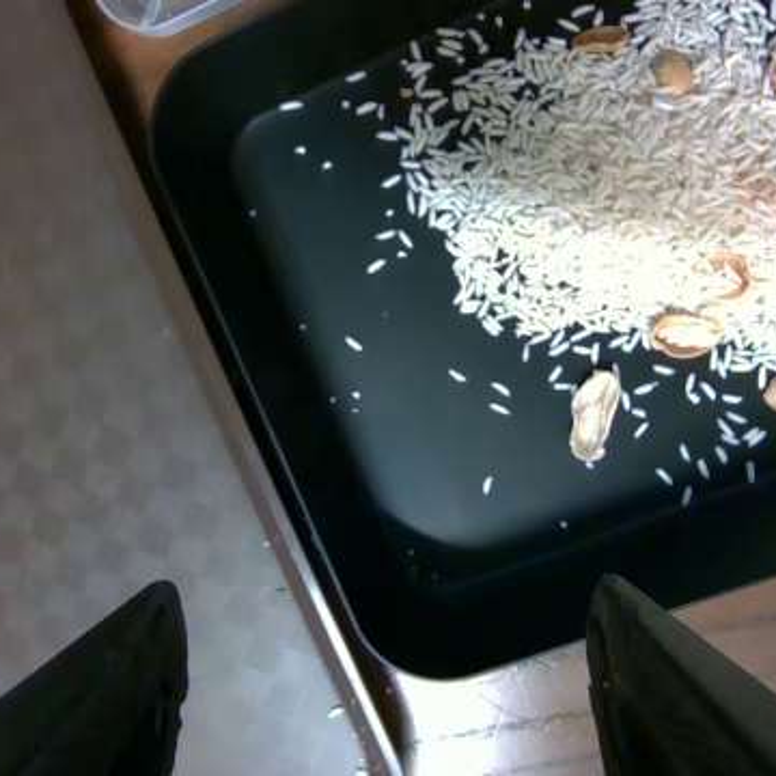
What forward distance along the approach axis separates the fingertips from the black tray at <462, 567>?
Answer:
Approximately 11.4 cm
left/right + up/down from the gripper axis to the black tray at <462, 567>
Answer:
Right: 2.9 cm, then down: 8.1 cm
